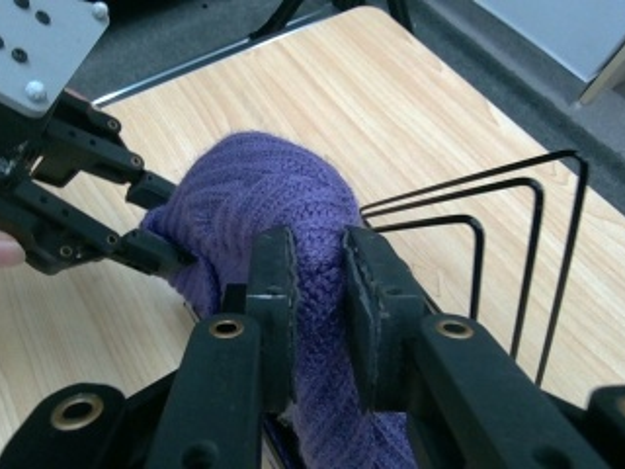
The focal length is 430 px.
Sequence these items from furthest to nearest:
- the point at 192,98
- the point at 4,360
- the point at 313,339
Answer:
the point at 192,98, the point at 4,360, the point at 313,339

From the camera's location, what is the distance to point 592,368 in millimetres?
314

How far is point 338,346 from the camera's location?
0.10 m

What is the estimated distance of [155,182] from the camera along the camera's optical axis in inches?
8.83

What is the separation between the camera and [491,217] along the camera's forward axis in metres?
0.37

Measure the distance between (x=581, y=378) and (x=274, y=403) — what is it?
0.31 m

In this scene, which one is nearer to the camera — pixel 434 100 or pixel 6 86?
pixel 6 86

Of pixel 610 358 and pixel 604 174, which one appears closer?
pixel 610 358

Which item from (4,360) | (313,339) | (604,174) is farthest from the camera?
(604,174)

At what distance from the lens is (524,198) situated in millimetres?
382

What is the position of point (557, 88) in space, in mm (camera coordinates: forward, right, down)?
(1324, 732, -437)

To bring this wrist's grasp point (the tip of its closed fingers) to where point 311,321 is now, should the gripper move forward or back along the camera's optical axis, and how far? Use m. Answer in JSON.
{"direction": "back", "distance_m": 0.017}

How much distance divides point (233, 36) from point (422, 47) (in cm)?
107.2

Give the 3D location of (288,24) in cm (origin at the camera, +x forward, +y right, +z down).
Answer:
(138.7, -8.2, -69.0)

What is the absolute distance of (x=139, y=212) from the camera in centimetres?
34.3

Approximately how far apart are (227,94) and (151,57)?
105.6cm

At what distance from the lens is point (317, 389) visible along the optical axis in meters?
0.10

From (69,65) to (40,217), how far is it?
0.07 metres

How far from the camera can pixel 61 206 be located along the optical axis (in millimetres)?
177

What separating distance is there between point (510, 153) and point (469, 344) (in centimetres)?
38.4

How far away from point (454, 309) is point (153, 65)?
1.26 m

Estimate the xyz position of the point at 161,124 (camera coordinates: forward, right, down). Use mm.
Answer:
(390, -143, -104)

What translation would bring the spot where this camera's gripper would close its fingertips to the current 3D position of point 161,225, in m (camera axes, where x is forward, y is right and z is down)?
(0.110, -0.082, -0.011)

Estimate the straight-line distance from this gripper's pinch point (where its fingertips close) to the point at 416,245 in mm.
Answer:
252

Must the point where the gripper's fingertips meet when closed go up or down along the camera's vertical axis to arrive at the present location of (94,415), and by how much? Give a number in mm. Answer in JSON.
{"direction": "down", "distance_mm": 18}

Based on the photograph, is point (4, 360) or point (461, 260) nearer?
point (4, 360)

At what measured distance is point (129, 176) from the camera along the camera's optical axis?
0.22 metres
